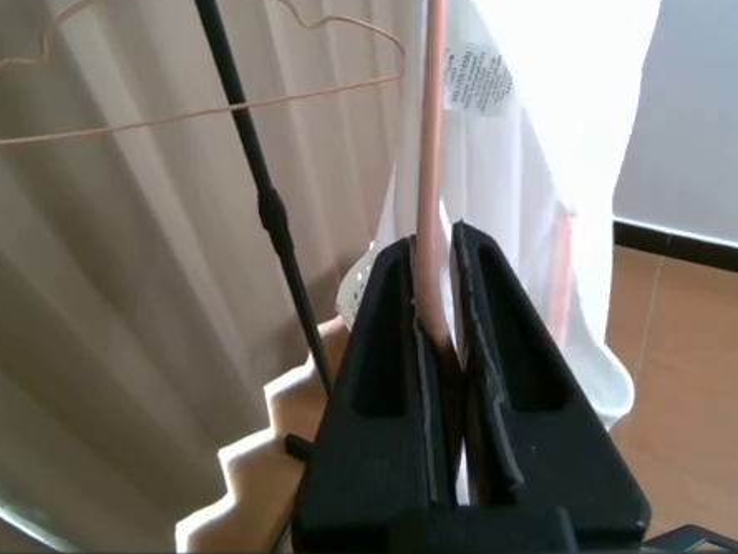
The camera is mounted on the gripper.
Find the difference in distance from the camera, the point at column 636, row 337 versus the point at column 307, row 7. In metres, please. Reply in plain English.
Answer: The offset in depth of the point at column 636, row 337 relative to the point at column 307, row 7 is 0.36 m.
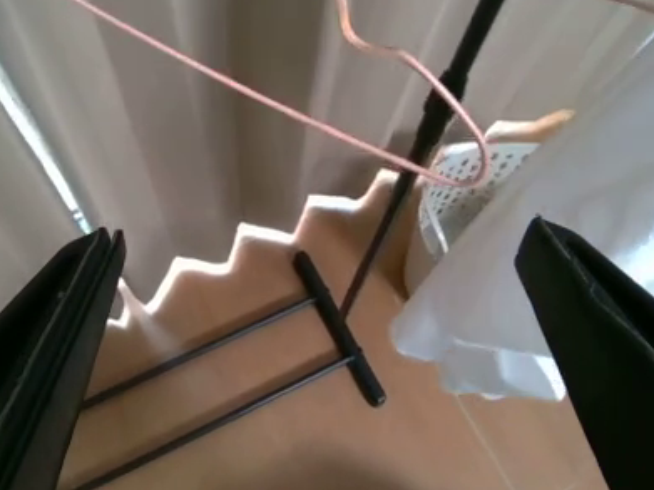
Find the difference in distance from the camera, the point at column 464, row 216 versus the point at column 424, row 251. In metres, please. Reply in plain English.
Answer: The offset in depth of the point at column 464, row 216 relative to the point at column 424, row 251 is 0.23 m.
